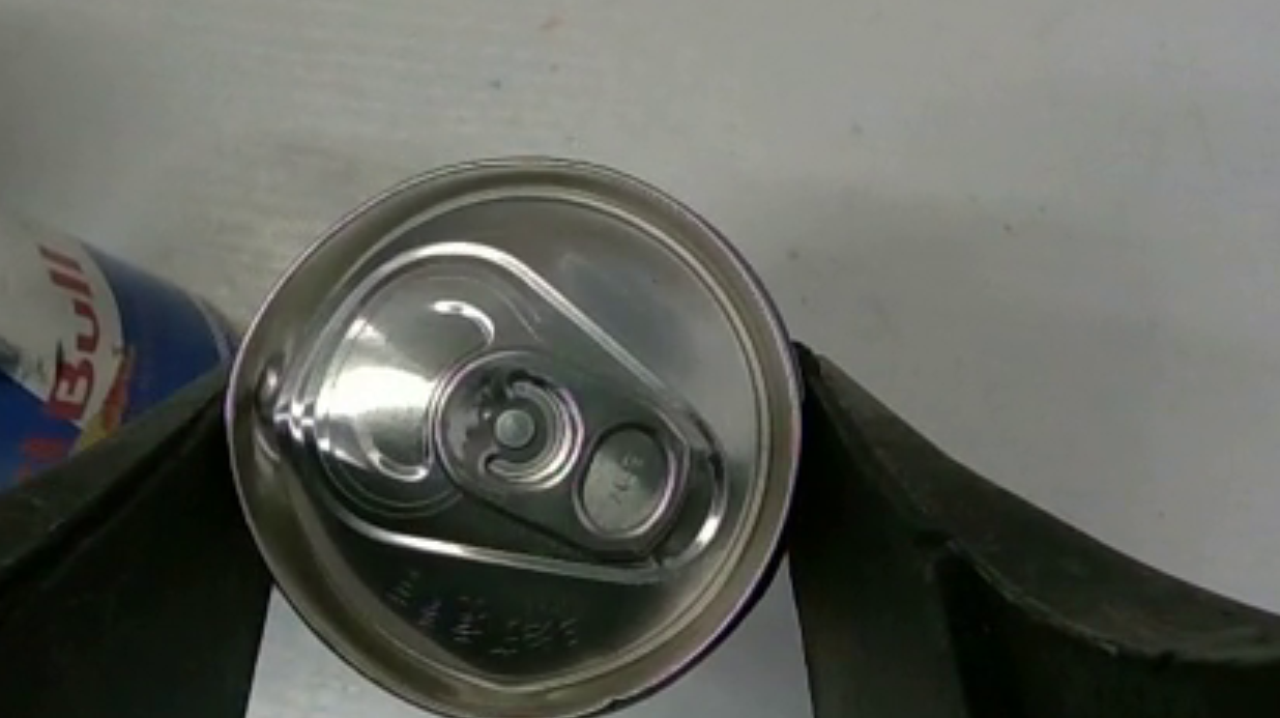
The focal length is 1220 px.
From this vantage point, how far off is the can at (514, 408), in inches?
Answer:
about 4.6 inches
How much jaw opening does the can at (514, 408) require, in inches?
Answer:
about 2.1 inches
